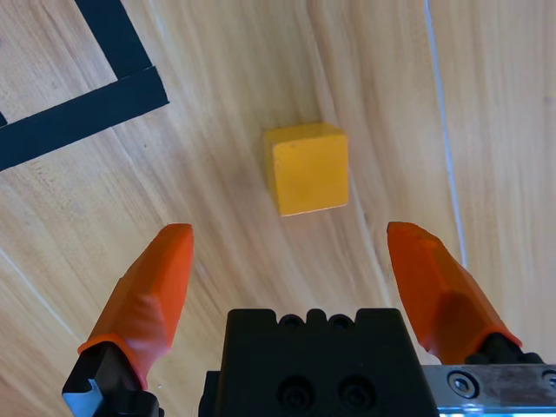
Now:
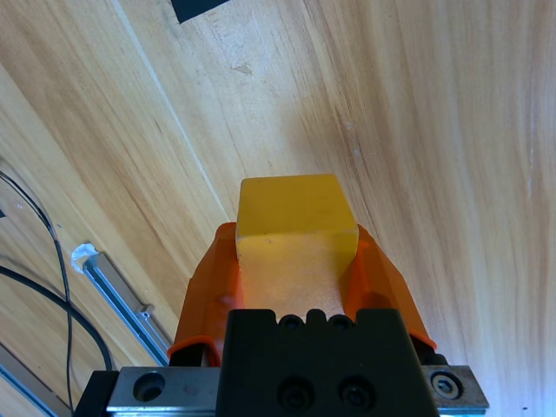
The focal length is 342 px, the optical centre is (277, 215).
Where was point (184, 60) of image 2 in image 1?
[8, 204]
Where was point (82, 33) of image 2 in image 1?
out of view
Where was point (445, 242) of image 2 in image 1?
hidden
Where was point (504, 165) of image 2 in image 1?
[330, 266]
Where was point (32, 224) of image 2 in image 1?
out of view
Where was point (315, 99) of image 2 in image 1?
[153, 229]
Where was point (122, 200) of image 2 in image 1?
out of view
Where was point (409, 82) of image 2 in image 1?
[236, 210]
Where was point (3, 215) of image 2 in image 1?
out of view
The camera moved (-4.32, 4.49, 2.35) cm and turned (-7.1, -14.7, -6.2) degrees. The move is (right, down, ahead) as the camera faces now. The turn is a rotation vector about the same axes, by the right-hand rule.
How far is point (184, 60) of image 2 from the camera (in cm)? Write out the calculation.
Same point in image 1: (8, 204)
Lens distortion: small
Without the rotation = (8, 204) rotated by (7.1, 14.7, 6.2) degrees = (130, 145)
Disparity in y = 145 - 60 = 85 px
Pixels from centre = 145 - 215 = -70 px
Depth = (focal length · move down - pixels from centre · move ahead) / disparity = (342 · 4.49 - (-70) · 2.35) / 85 = (1535.58 - (-164.5)) / 85 = 1700.08 / 85 = 20.0 cm
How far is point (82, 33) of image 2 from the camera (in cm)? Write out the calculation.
Same point in image 1: out of view, so can't triangulate
Depth ≈ 19.8 cm
